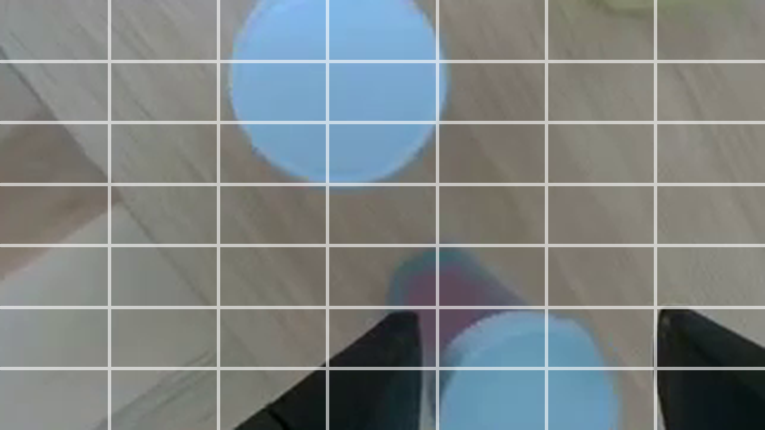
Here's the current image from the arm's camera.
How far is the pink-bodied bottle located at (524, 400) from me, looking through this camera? 10.5 cm
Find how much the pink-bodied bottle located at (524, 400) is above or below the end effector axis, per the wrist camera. 0.5 cm down
